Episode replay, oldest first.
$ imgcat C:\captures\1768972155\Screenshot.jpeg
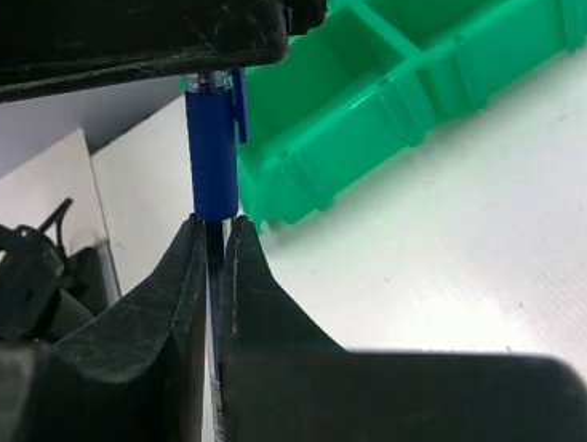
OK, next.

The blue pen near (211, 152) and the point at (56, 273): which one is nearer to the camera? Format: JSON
{"estimate": "blue pen near (211, 152)"}
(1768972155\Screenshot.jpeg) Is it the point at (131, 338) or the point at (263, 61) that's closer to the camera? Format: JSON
{"estimate": "point at (131, 338)"}
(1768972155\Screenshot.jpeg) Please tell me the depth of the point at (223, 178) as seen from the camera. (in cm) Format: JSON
{"estimate_cm": 13.5}
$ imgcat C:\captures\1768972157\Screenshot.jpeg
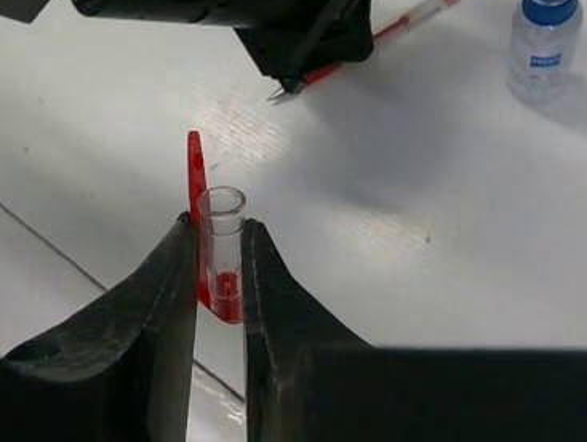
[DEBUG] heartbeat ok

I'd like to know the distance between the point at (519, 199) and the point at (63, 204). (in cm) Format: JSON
{"estimate_cm": 30.6}
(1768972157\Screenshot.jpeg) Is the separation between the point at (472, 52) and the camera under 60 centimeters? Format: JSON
{"estimate": true}
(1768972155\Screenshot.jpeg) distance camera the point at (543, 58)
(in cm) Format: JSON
{"estimate_cm": 50.2}
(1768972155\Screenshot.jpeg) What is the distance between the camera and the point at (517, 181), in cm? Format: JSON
{"estimate_cm": 46.2}
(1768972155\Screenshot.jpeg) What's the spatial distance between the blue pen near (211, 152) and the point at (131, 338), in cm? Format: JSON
{"estimate_cm": 5.9}
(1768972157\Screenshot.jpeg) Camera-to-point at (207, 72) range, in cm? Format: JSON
{"estimate_cm": 43.5}
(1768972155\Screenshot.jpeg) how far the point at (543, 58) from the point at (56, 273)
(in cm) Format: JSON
{"estimate_cm": 41.0}
